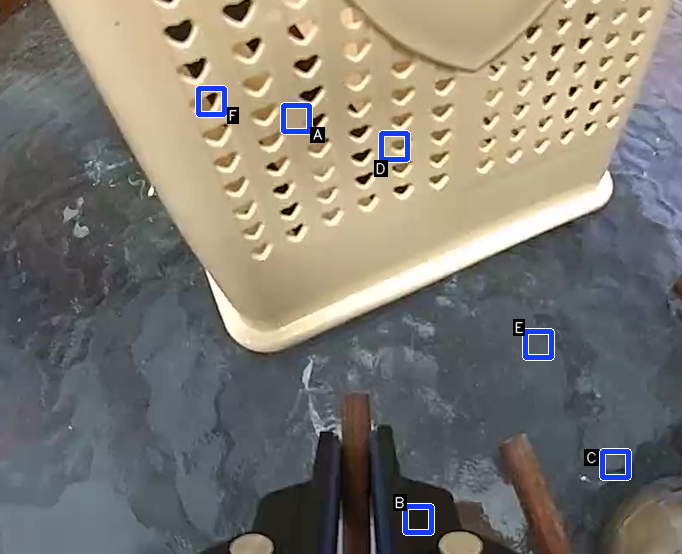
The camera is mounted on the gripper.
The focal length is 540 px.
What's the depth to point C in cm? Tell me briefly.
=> I'd say 11.9 centimetres.
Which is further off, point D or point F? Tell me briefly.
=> Point D, I'd say.
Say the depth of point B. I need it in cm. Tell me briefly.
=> It's about 8.9 centimetres away.
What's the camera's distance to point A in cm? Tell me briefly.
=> I'd estimate 9.4 centimetres.
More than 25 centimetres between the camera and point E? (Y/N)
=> N.
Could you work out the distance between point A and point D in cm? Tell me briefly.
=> ~2.7 centimetres
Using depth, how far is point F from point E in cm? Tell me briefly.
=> Around 10.7 centimetres.
